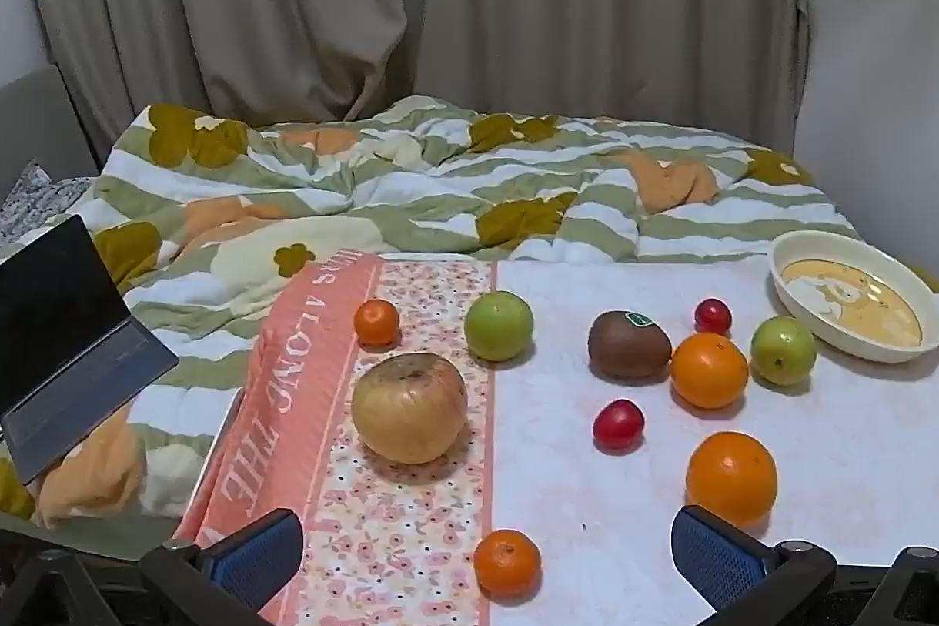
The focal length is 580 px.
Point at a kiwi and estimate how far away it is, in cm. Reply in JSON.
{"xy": [628, 344], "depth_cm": 40.0}
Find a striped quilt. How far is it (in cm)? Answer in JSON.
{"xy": [412, 193], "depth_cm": 101.0}
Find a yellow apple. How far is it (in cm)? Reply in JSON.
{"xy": [409, 406], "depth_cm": 32.7}
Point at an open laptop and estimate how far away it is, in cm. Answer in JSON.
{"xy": [48, 347], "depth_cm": 71.5}
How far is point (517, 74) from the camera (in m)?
1.423
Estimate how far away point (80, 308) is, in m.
0.747
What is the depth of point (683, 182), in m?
1.044
